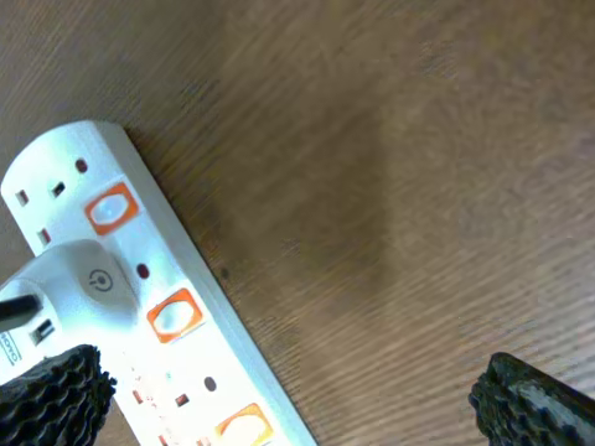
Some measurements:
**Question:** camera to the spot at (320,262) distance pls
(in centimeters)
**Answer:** 17 centimeters

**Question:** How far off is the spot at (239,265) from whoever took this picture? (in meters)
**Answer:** 0.18 meters

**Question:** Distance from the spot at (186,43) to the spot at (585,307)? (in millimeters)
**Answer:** 192 millimeters

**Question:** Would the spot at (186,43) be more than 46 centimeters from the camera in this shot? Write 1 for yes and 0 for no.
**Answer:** 0

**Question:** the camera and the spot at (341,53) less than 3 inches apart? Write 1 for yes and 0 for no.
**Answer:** 0

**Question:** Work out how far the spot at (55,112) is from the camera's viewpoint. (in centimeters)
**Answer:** 22 centimeters

